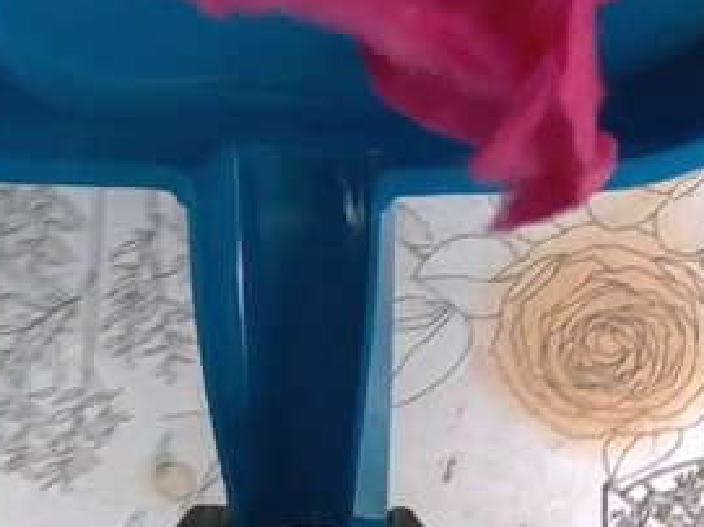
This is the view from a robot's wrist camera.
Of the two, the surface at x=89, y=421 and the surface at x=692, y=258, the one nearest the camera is the surface at x=692, y=258.
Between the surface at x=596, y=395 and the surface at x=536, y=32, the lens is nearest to the surface at x=536, y=32.
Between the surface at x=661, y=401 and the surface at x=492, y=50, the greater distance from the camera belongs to the surface at x=661, y=401.
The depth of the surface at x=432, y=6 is 8.4 cm.
